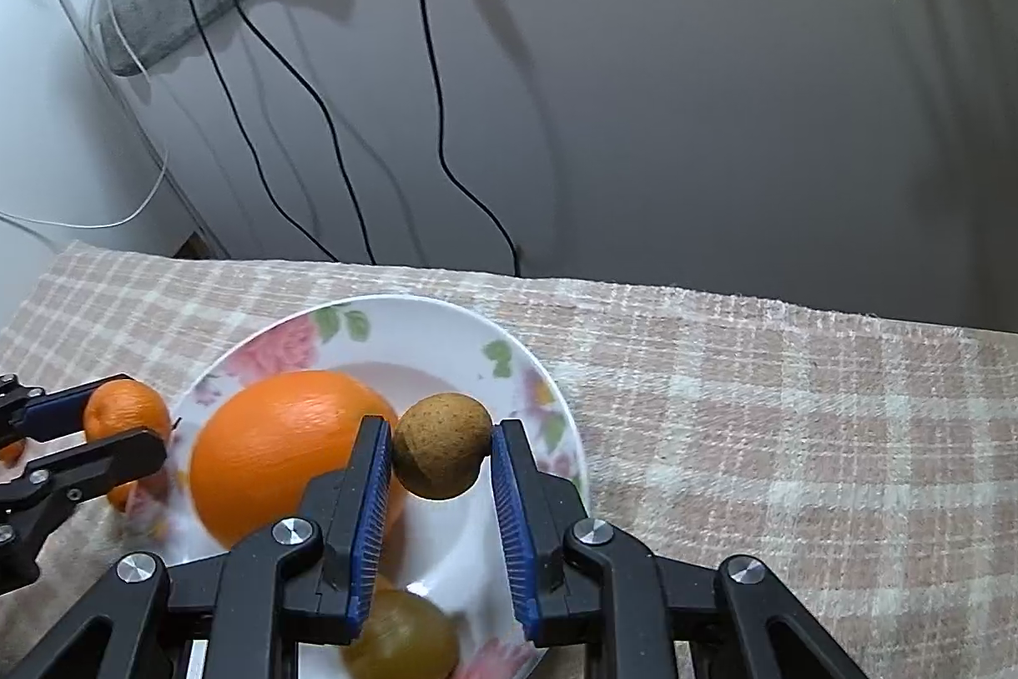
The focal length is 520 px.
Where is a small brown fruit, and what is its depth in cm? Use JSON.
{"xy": [440, 458], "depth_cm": 11.2}
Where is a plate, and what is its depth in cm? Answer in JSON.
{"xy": [519, 378], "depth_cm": 16.9}
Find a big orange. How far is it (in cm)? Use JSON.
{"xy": [282, 453], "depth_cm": 13.3}
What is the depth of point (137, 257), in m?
0.38
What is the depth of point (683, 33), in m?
0.27
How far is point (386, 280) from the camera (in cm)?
27.0
